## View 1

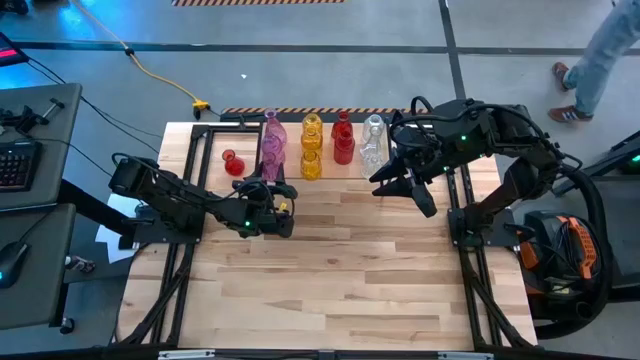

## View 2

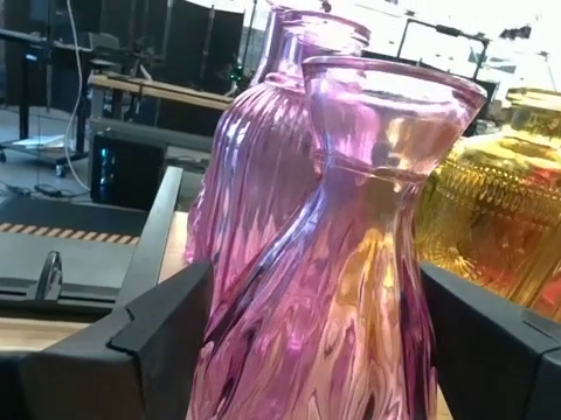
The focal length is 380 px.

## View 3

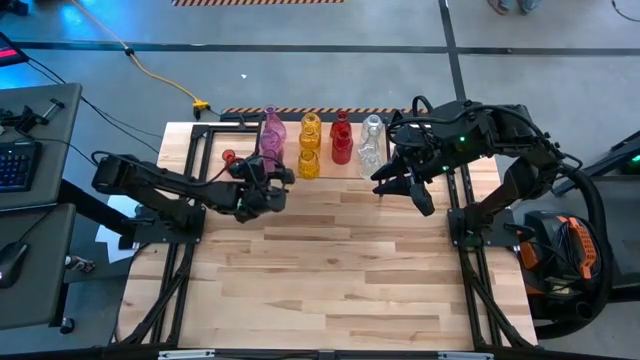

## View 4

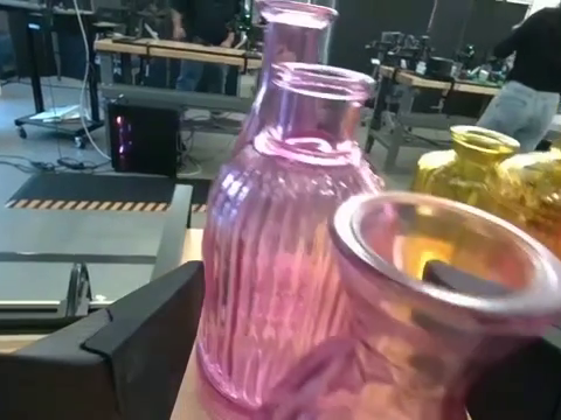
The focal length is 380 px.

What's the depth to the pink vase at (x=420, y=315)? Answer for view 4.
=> 0.2 ft
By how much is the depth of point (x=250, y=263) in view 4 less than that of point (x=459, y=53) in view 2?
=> 13.5 ft
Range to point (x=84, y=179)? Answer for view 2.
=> 9.8 ft
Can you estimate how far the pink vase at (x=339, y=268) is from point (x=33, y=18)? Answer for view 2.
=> 12.0 ft
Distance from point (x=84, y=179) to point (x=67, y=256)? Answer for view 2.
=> 4.0 ft
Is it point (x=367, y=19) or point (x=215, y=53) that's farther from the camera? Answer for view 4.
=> point (x=367, y=19)
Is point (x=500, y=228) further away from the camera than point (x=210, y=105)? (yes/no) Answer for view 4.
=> no
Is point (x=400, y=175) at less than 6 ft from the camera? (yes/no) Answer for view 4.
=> no
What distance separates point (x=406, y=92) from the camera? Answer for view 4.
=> 10.5 ft
